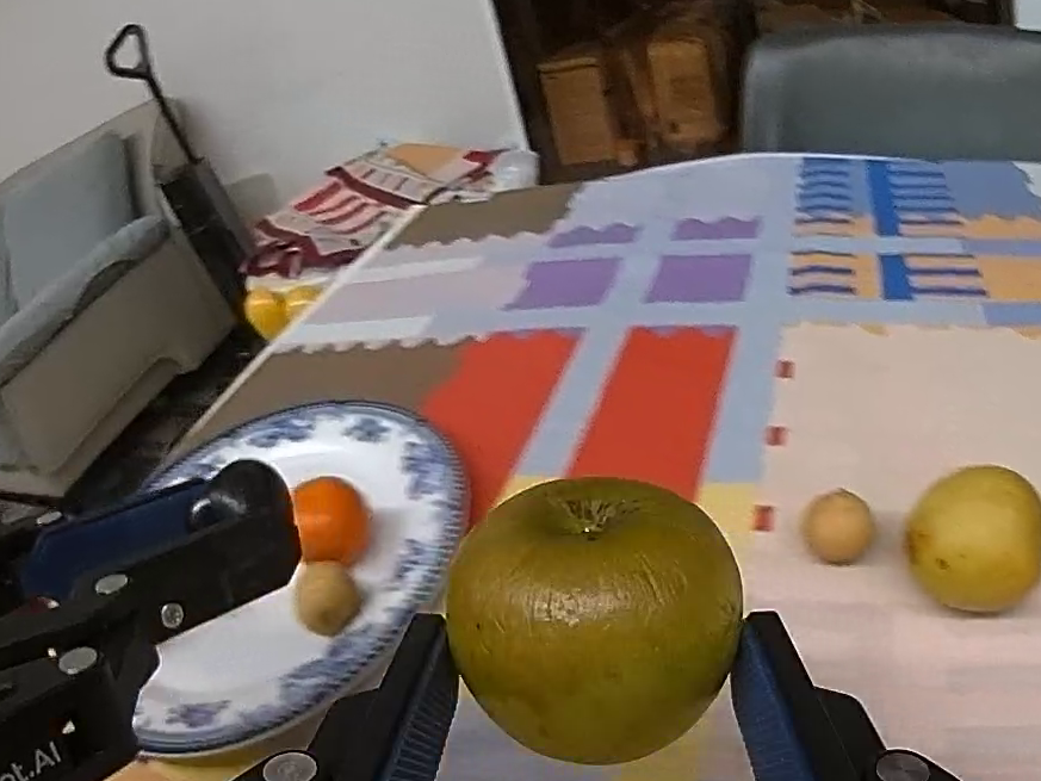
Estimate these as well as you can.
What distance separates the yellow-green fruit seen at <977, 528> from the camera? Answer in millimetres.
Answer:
Approx. 203 mm.
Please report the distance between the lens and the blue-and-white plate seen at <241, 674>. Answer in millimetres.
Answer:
Approx. 259 mm.
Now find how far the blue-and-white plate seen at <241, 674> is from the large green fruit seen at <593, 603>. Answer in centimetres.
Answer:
Approx. 22.2 cm.
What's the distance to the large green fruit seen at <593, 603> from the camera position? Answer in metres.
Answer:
Approx. 0.103 m.
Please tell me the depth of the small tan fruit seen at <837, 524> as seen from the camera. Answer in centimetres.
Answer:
Approx. 24.2 cm.
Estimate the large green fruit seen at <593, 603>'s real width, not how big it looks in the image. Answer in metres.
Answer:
Approx. 0.046 m.
